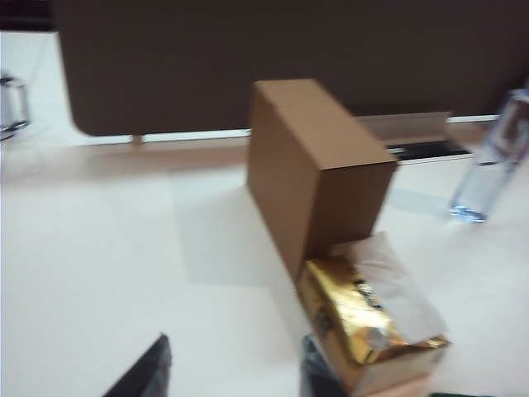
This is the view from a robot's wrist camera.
The gap from the gripper tips to the brown box located at (320, 173) is around 10.9 inches.
The fingertips would draw even with the tissue pack located at (372, 359) after a forward move of 6.3 inches.
The lateral correction needed for the tissue pack located at (372, 359) is to the right.
To bring the jaws onto the tissue pack located at (372, 359) vertically in the wrist view, the gripper should travel 8.1 inches down.
